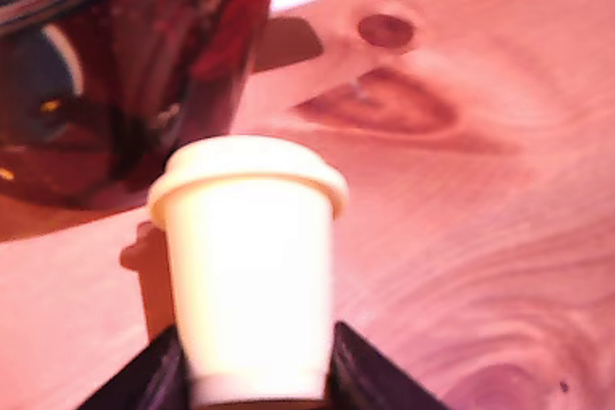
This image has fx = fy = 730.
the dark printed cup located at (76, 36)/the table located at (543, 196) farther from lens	table
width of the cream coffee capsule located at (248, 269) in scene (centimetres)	2.8
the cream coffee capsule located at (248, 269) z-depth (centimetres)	11.7
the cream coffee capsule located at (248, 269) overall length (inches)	1.7
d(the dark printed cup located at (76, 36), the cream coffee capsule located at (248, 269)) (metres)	0.045
